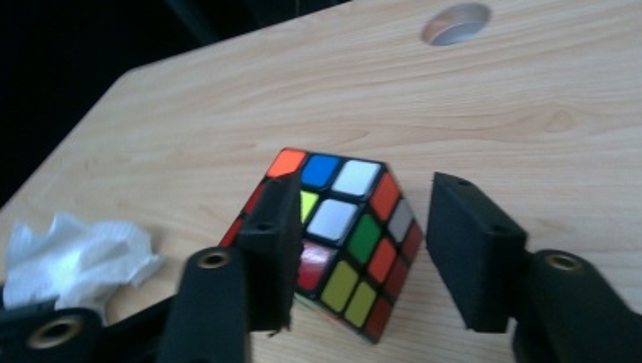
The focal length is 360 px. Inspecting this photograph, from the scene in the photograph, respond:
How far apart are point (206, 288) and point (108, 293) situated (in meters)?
0.234

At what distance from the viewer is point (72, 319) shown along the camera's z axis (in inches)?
2.32

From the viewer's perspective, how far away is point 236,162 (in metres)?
0.281

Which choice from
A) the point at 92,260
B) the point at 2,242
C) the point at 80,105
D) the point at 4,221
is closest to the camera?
the point at 92,260

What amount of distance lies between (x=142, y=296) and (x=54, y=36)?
1.093m

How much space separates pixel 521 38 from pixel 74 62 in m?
1.205

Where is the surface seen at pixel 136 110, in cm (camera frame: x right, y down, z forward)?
(-24.0, -9.3, 46.8)

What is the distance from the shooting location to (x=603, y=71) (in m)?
0.174

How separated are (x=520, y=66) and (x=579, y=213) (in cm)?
10.1

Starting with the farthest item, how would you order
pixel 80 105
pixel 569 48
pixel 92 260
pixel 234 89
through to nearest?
1. pixel 80 105
2. pixel 234 89
3. pixel 92 260
4. pixel 569 48

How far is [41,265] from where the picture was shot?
22.3 cm

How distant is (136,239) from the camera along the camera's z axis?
0.798ft

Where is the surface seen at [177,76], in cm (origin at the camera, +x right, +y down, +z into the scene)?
(-18.9, -13.9, 47.3)

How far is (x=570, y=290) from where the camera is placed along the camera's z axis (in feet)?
0.193

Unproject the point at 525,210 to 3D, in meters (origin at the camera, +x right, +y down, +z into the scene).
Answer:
(0.089, 0.012, 0.152)

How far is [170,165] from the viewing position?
0.331 m

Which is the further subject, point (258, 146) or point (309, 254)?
point (258, 146)

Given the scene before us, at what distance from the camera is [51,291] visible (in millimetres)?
216

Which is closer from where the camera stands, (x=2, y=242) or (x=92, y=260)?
(x=92, y=260)

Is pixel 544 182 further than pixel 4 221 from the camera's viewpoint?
No

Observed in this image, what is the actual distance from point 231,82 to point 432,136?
25.0 centimetres

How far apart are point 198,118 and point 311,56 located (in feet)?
0.427

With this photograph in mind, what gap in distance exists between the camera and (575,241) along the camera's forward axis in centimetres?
13.5
